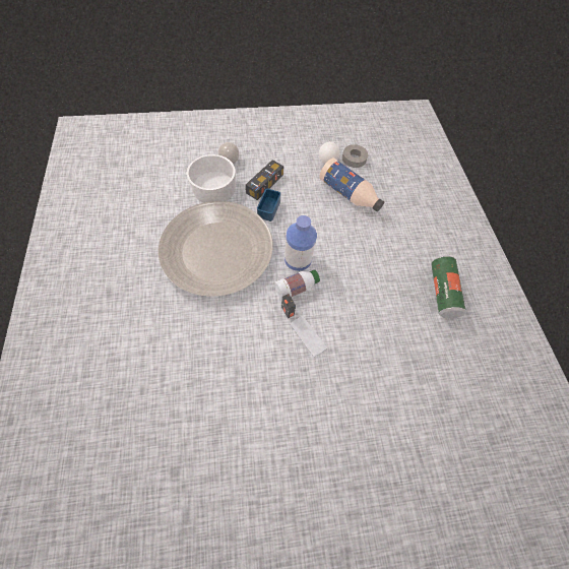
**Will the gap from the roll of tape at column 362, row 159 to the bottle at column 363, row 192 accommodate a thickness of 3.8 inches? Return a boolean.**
False

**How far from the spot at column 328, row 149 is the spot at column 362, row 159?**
4.1 inches.

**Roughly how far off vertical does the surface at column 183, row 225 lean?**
66 deg.

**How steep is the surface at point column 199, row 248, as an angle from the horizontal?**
0 deg.

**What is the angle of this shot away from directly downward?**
28 deg.

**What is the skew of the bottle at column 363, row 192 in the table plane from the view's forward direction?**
51 deg.

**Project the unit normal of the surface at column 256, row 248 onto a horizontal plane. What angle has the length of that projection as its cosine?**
68 deg.

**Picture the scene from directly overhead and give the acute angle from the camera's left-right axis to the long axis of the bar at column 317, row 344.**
55 deg.

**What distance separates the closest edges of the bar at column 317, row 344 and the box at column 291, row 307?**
0.4 inches.

